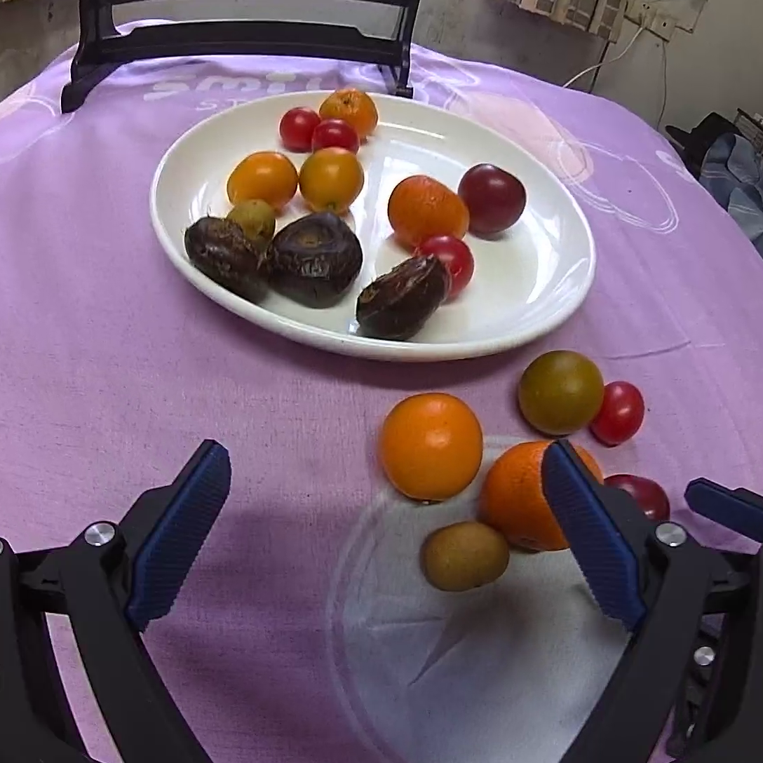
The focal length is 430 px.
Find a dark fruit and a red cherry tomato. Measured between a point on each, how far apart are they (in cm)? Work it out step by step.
Dark fruit: pixel (314, 257), depth ≈ 18.3 cm
Red cherry tomato: pixel (618, 419), depth ≈ 17.4 cm
Gap in the image plane ≈ 15.5 cm
Depth gap = 18.3 - 17.4 = 0.9 cm
Distance = sqrt(gap in the image plane^2 + depth gap^2) = sqrt(15.5^2 + 0.9^2) = 15.5 cm
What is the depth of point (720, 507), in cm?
13.3
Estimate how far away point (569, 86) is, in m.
0.960
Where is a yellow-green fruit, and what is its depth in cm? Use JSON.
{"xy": [559, 387], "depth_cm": 16.7}
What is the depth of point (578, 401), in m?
0.167
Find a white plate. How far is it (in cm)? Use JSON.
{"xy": [532, 276], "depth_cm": 23.7}
